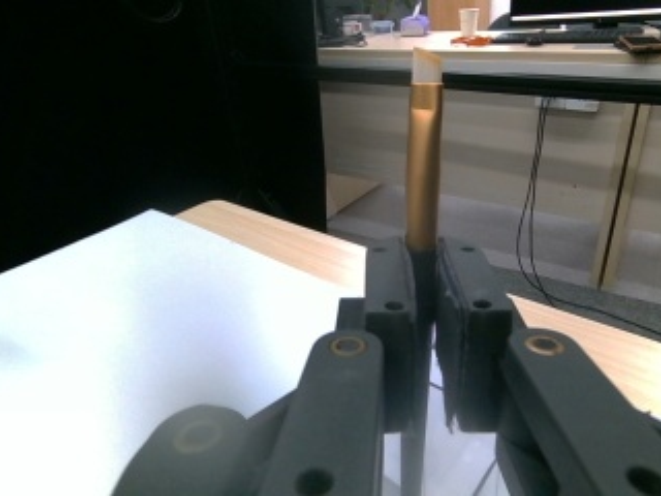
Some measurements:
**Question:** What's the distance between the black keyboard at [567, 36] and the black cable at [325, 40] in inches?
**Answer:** 37.8 inches

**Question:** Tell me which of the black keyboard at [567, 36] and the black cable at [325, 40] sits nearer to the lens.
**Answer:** The black keyboard

